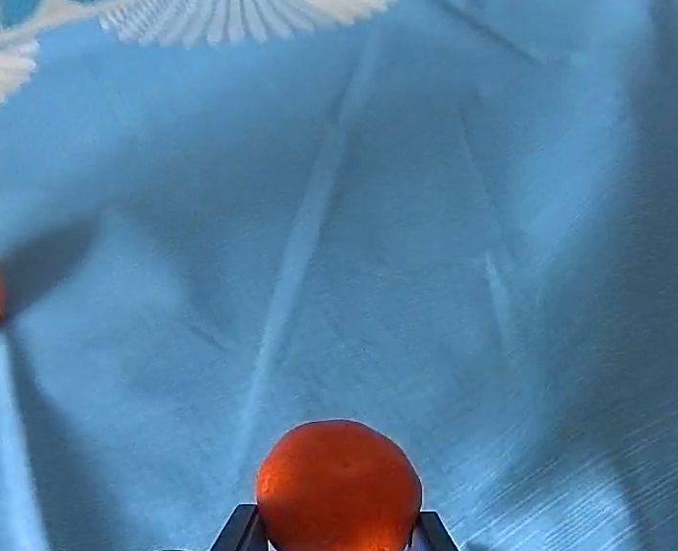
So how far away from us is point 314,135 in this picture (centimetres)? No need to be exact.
Close to 34 cm.
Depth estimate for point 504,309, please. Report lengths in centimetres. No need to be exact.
Approximately 24 cm.
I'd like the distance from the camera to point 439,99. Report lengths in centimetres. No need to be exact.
Approximately 36 cm.
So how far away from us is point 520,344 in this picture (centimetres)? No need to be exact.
I'd estimate 23 cm.
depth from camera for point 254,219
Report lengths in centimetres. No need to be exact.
It's about 29 cm away.
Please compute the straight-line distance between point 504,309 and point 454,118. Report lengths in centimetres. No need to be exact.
Just about 13 cm.
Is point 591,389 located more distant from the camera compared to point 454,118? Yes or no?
No.
